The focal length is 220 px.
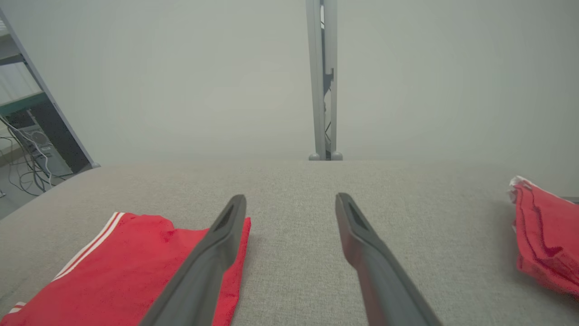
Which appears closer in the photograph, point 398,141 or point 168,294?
point 168,294

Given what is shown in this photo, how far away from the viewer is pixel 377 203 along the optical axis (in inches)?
13.11

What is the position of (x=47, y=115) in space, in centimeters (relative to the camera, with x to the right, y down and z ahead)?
(-128.4, -34.6, 113.2)

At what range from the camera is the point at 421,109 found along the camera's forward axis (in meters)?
0.631

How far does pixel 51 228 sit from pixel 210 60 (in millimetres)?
563

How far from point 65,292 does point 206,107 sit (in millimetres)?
630

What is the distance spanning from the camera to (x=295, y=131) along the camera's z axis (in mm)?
738

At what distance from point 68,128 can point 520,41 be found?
4.945 feet

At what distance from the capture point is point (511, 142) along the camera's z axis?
2.049 ft

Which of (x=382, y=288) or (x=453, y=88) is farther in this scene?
(x=453, y=88)

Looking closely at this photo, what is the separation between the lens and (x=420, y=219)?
29.9 cm

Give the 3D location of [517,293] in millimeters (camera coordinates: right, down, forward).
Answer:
(227, 112, 206)

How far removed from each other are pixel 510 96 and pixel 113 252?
917 mm

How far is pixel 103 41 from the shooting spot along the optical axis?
678 millimetres

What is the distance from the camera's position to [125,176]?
1.707 ft

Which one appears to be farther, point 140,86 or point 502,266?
point 140,86

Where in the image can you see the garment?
(112,272)

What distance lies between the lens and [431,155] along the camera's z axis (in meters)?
0.690
